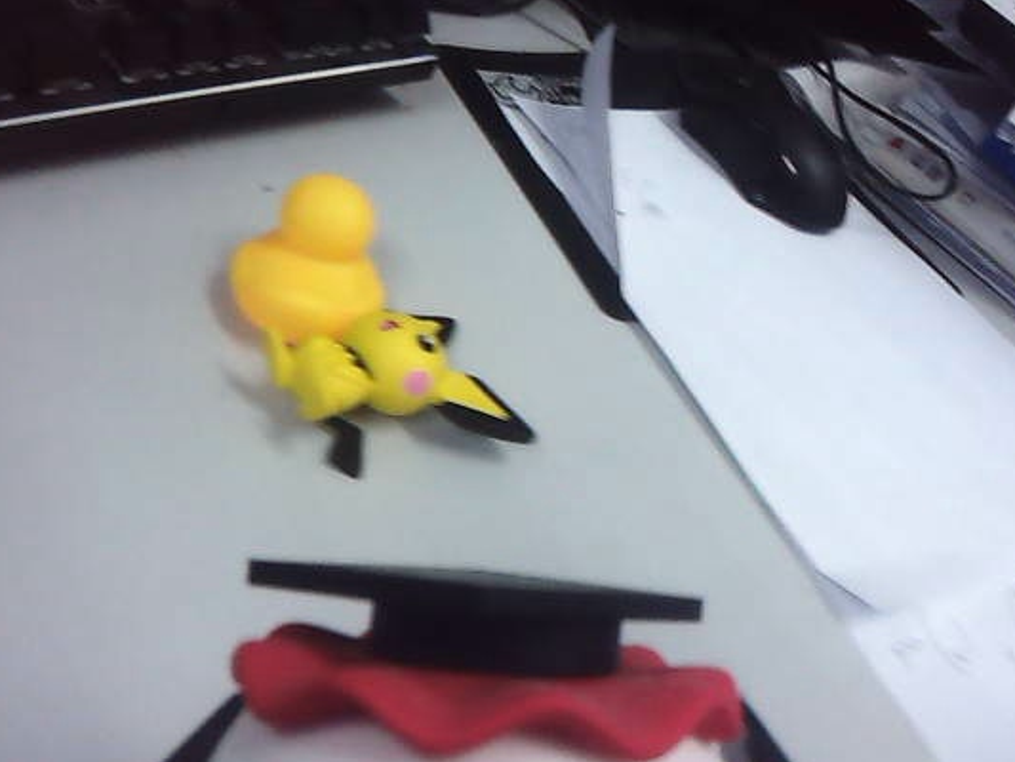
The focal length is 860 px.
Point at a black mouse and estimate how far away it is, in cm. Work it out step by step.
Position in the image: (770, 147)
Endpoints: (713, 85), (838, 223)
Size in pixels = √((838 - 713)² + (223 - 85)²) = 186 px
Real size ≈ 10.3 cm
Distance = focal length × real size / size in pixels = 860 × 10.3 / 186 = 47.6 cm
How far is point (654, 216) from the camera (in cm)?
40.4
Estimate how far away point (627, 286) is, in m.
0.351
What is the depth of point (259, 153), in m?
0.327
